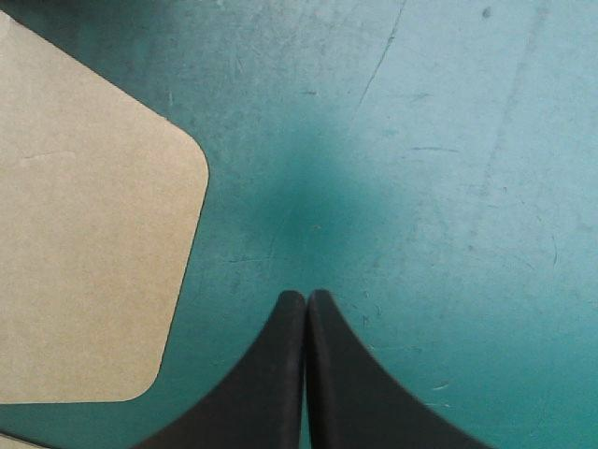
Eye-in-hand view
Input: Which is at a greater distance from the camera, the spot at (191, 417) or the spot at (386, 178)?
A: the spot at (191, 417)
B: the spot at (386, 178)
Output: B
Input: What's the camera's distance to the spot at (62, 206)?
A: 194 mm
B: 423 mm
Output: A
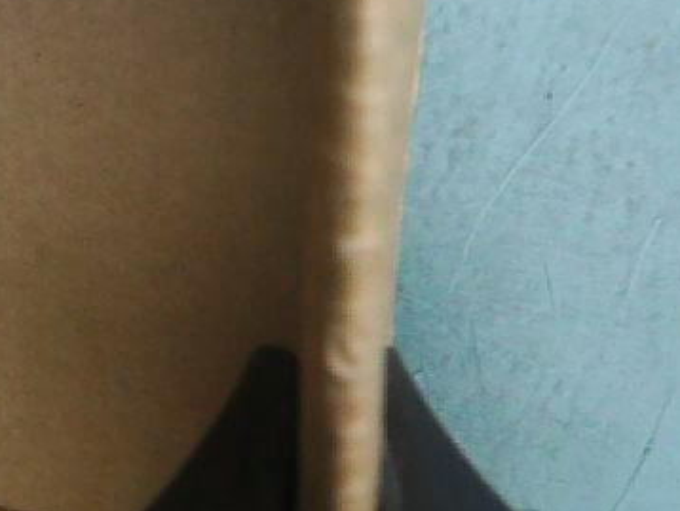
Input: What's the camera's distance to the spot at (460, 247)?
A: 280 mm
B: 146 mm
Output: A
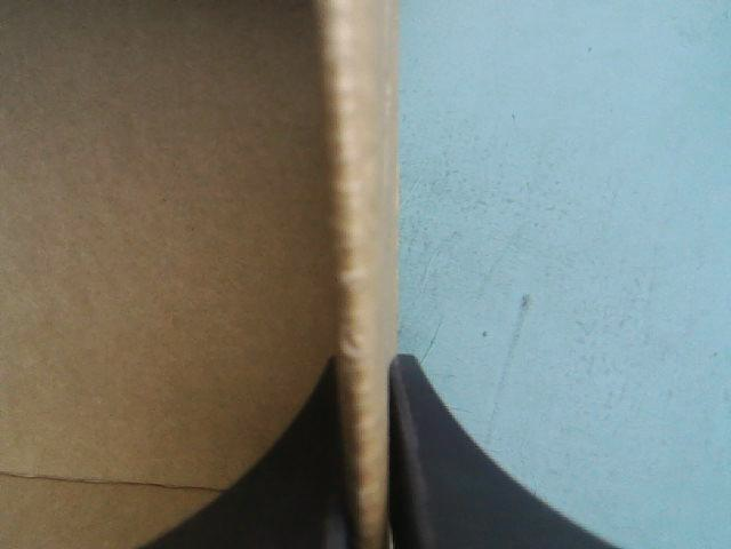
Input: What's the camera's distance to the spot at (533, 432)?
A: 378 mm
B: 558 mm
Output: A
